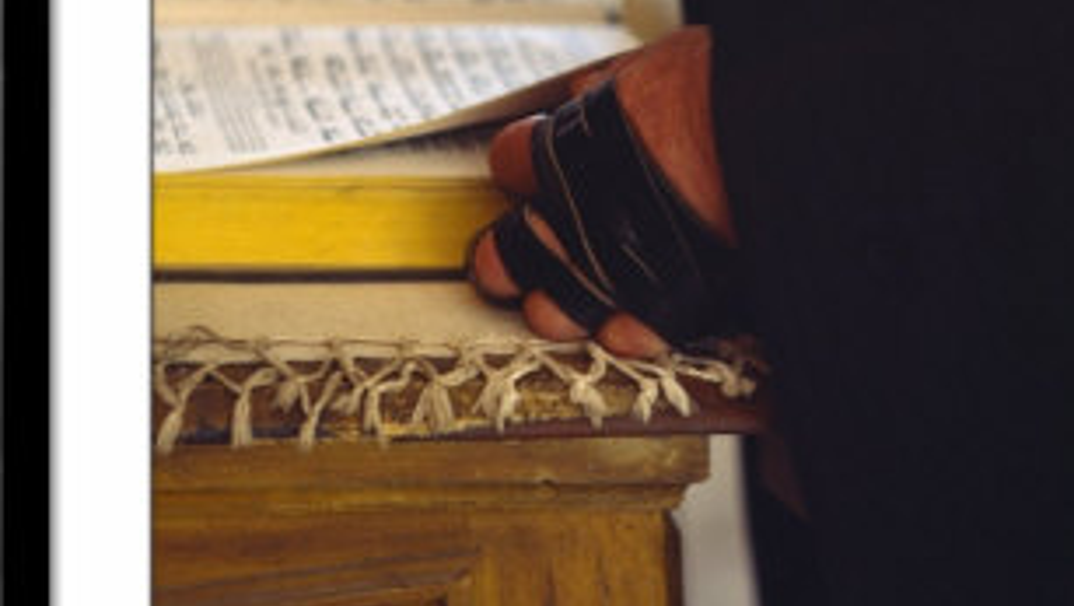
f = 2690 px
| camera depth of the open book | 1.40 metres |
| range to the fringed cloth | 1.20 metres |
